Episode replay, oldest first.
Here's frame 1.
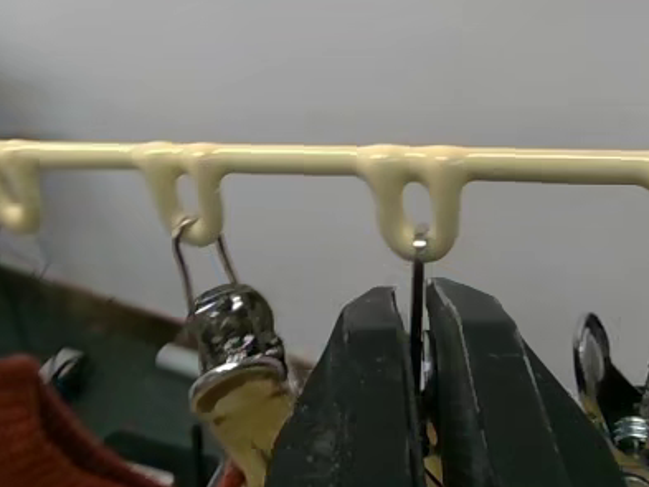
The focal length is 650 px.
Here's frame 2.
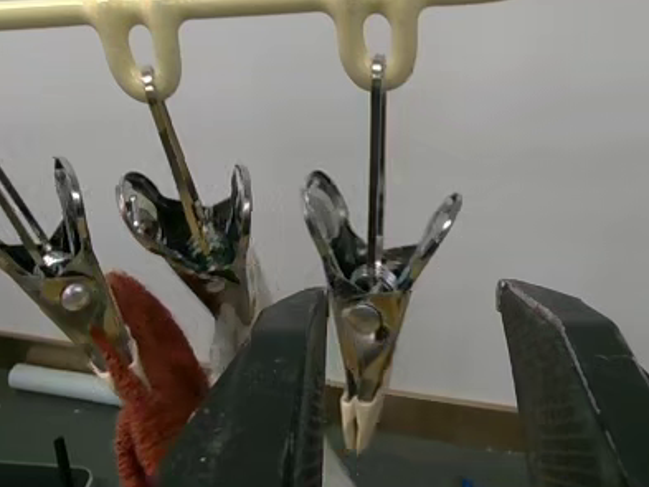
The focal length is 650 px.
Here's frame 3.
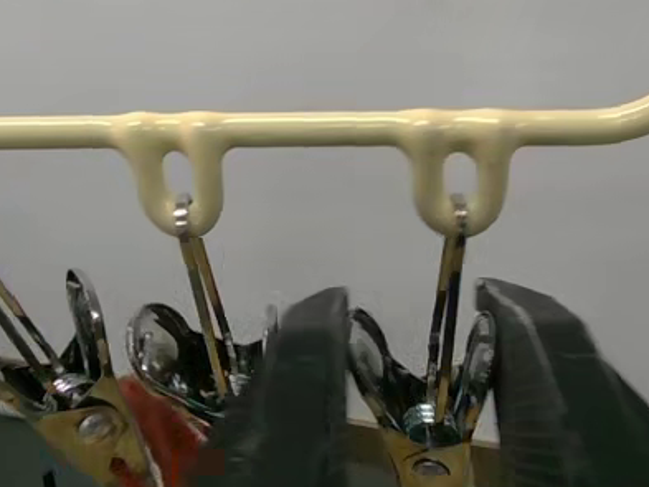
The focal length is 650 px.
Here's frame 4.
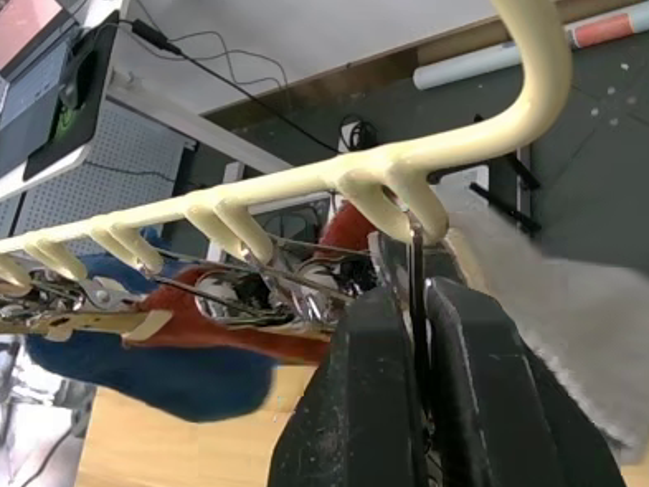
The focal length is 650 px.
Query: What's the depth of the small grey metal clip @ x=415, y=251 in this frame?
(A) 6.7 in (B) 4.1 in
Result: (B) 4.1 in
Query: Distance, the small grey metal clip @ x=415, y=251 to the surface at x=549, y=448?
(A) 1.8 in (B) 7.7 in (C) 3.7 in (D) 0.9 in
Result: (A) 1.8 in
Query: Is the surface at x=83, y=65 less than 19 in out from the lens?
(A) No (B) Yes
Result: (A) No
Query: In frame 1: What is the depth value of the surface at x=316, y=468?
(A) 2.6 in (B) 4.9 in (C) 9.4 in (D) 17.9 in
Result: (A) 2.6 in
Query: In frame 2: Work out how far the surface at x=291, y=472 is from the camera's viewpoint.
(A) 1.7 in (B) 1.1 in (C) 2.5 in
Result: (C) 2.5 in
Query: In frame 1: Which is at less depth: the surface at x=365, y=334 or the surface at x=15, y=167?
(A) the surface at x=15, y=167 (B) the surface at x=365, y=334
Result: (B) the surface at x=365, y=334
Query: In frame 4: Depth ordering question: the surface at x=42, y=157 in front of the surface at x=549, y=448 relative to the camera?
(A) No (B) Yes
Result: (A) No
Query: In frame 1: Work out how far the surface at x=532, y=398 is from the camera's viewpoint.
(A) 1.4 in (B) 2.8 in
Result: (B) 2.8 in
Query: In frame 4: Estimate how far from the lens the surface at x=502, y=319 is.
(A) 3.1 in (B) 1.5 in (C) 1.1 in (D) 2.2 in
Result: (A) 3.1 in
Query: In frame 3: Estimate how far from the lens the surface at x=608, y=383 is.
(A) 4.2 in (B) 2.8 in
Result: (B) 2.8 in
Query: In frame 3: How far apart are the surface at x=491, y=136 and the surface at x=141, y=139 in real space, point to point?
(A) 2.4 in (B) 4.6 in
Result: (A) 2.4 in
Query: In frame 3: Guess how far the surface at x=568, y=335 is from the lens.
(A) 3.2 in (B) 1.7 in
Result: (A) 3.2 in
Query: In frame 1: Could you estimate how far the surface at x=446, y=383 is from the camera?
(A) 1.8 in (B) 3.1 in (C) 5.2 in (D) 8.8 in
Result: (B) 3.1 in
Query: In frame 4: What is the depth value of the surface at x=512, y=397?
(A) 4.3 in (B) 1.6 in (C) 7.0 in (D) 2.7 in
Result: (D) 2.7 in
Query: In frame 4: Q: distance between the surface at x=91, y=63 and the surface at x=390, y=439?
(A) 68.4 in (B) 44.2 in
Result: (B) 44.2 in
